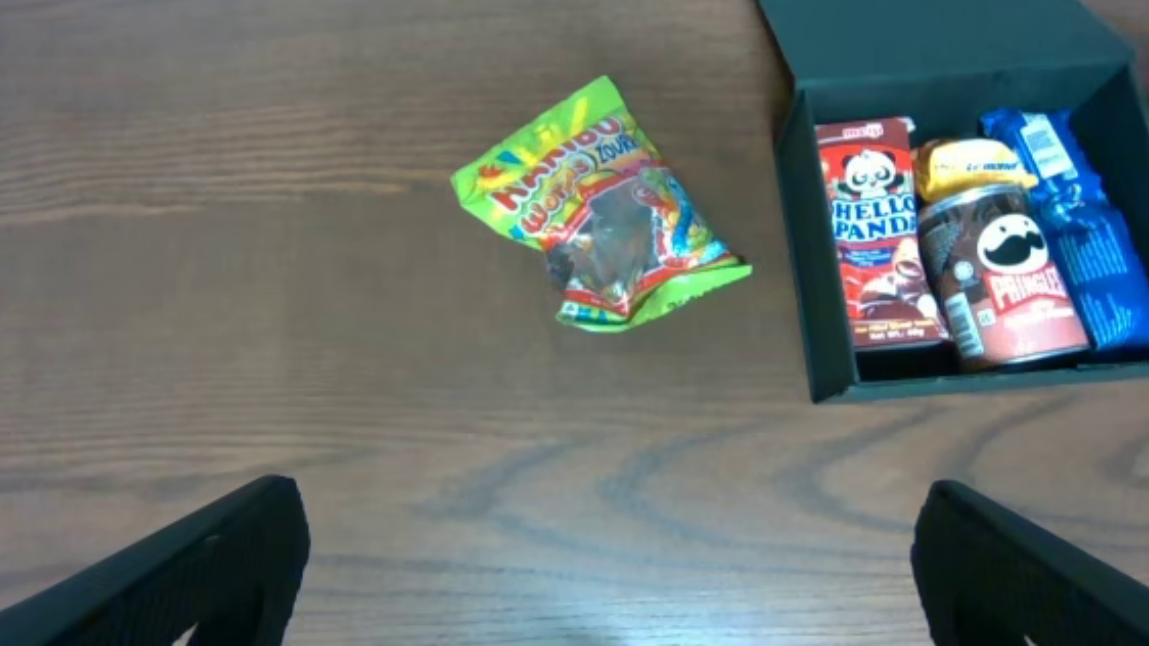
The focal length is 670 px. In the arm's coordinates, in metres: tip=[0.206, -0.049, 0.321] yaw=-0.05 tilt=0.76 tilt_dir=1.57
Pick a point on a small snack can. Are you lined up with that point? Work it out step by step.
Small snack can: at (1010, 309)
Going straight down, the gripper lands at: (623, 492)
Gap right in the picture ~ 0.213 m
Gap up in the picture ~ 0.096 m
Picture right, in the arm's axes = (cos(yaw), sin(yaw)) = (cos(-0.05), sin(-0.05)) = (0.999, -0.050)
Picture up, in the arm's axes = (-sin(yaw), cos(yaw)) = (0.050, 0.999)
Move = gap right * picture right + gap up * picture up = 0.213 * (0.999, -0.050) + 0.096 * (0.050, 0.999) = (0.218, 0.085) m
New position = tip + move = (0.206, -0.049) + (0.218, 0.085) = (0.424, 0.036) m
Length of the move = sqrt(0.218**2 + 0.085**2) = 0.234 m
Lined up (within 0.02 m)? 0.234 >= 0.02, so no
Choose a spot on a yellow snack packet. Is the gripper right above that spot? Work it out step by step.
Yellow snack packet: at (955, 164)
Going straight down, the gripper lands at: (623, 492)
Gap right in the picture ~ 0.203 m
Gap up in the picture ~ 0.189 m
Picture right, in the arm's axes = (cos(yaw), sin(yaw)) = (cos(-0.05), sin(-0.05)) = (0.999, -0.050)
Picture up, in the arm's axes = (-sin(yaw), cos(yaw)) = (0.050, 0.999)
Move = gap right * picture right + gap up * picture up = 0.203 * (0.999, -0.050) + 0.189 * (0.050, 0.999) = (0.212, 0.179) m
New position = tip + move = (0.206, -0.049) + (0.212, 0.179) = (0.418, 0.130) m
Length of the move = sqrt(0.212**2 + 0.179**2) = 0.277 m
Lined up (within 0.02 m)? 0.277 >= 0.02, so no
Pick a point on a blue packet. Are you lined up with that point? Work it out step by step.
Blue packet: at (1082, 225)
Going straight down, the gripper lands at: (623, 492)
Gap right in the picture ~ 0.274 m
Gap up in the picture ~ 0.151 m
Picture right, in the arm's axes = (cos(yaw), sin(yaw)) = (cos(-0.05), sin(-0.05)) = (0.999, -0.050)
Picture up, in the arm's axes = (-sin(yaw), cos(yaw)) = (0.050, 0.999)
Move = gap right * picture right + gap up * picture up = 0.274 * (0.999, -0.050) + 0.151 * (0.050, 0.999) = (0.281, 0.137) m
New position = tip + move = (0.206, -0.049) + (0.281, 0.137) = (0.487, 0.088) m
Length of the move = sqrt(0.281**2 + 0.137**2) = 0.313 m
Lined up (within 0.02 m)? 0.313 >= 0.02, so no
